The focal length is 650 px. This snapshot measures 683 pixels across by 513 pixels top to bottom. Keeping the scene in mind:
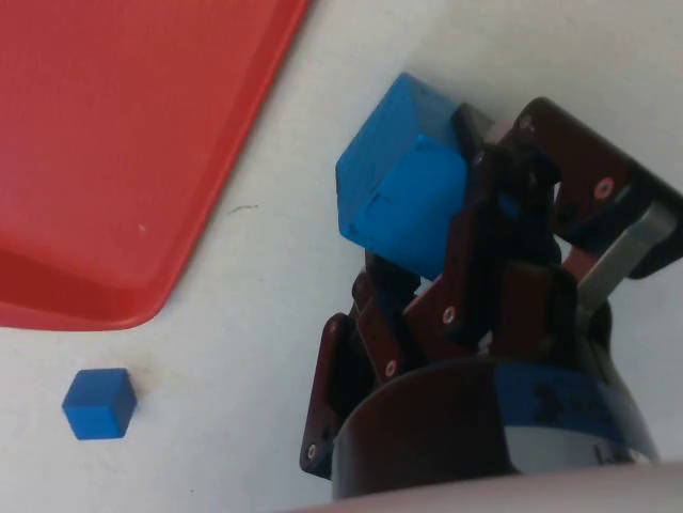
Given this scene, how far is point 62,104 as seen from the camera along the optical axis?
27.8cm

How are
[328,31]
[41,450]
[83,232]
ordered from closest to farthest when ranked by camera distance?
[328,31], [83,232], [41,450]

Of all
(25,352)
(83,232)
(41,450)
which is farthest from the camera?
(41,450)

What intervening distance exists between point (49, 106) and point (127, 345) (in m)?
0.144

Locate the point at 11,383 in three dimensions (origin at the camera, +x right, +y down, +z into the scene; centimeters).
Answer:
(-19.5, 6.8, 38.5)

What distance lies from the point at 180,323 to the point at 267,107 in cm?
13.8

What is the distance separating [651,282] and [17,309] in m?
0.322

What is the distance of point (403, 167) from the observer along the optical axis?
21.4 centimetres

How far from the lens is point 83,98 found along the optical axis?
0.907 ft

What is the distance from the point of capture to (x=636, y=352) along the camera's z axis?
37.6 centimetres

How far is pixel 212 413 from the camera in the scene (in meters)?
0.404

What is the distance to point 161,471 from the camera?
43.9 cm

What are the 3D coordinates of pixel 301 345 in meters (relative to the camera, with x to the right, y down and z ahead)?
(-0.024, 0.044, 0.370)

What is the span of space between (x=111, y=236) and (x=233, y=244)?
58 mm

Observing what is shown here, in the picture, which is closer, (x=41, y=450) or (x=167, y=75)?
(x=167, y=75)

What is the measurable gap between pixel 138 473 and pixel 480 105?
328mm

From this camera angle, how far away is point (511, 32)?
26.4 cm

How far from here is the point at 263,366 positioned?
1.243 feet

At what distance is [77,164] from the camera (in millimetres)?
295

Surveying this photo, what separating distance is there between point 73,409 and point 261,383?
4.09 inches

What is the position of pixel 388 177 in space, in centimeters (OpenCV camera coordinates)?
(1.5, -3.0, 21.7)

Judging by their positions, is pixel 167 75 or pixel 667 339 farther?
pixel 667 339

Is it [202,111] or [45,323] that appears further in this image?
[45,323]
